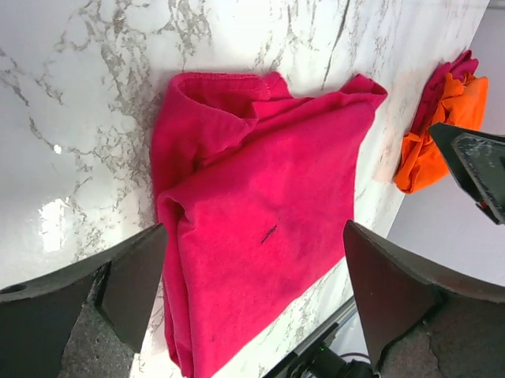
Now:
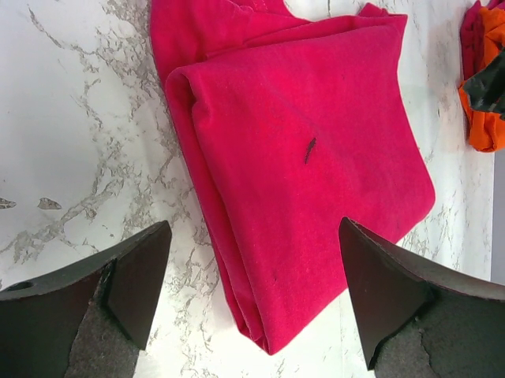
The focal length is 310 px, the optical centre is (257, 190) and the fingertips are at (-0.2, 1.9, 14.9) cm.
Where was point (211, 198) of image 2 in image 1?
[176, 283]
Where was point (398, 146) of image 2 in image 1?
[339, 206]
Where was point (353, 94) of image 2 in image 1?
[319, 171]
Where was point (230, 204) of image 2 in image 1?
[193, 294]
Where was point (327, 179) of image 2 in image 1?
[274, 252]
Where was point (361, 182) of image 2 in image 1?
[301, 248]
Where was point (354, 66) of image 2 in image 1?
[328, 150]
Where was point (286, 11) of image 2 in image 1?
[286, 93]
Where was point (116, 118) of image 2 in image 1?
[101, 210]
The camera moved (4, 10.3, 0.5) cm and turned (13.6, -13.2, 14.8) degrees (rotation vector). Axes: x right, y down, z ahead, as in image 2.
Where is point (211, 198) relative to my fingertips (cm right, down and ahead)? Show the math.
Same point in image 1: (176, 283)
Lens distortion: small
Without the rotation = (176, 283) rotated by (-13.6, 13.2, -14.8) degrees = (282, 377)
Shift in y = 377 − 198 = 179 px
Pixels from centre = 377 − 190 = 187 px
Depth = (focal length × move down − pixels from centre × move ahead) ÷ shift = (310 × 10.3 − 187 × 0.5) ÷ 179 = (3193 − 93.5) ÷ 179 = 3099.5 ÷ 179 = 17.3 cm
Right of the camera = (x − centre x) × depth ÷ focal length = (211 − 257) × 17.3 ÷ 310 = -2.6 cm
Down from the camera = (y − centre y) × depth ÷ focal length = (198 − 190) × 17.3 ÷ 310 = 0.4 cm
Offset = (right, down, depth) − fingertips = (-2.6, 0.4, 17.3) − (-0.2, 1.9, 14.9) = (-2.4, -1.5, 2.4) cm
Would the fingertips close on that exact spot? no
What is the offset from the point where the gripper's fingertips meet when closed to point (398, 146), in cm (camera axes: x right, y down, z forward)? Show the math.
Same point in image 1: (339, 206)
Lens distortion: small
Without the rotation = (339, 206) rotated by (-13.6, 13.2, -14.8) degrees = (438, 252)
Shift in y = 252 − 146 = 106 px
Pixels from centre = 252 − 190 = 62 px
Depth = (focal length × move down − pixels from centre × move ahead) ÷ shift = (310 × 10.3 − 62 × 0.5) ÷ 106 = (3193 − 31) ÷ 106 = 3162 ÷ 106 = 29.8 cm
Right of the camera ≈ 13.7 cm
Down from the camera ≈ -4.3 cm
Offset = (right, down, depth) − fingertips = (13.7, -4.3, 29.8) − (-0.2, 1.9, 14.9) = (13.9, -6.2, 14.9) cm
Would the fingertips close on that exact spot? no
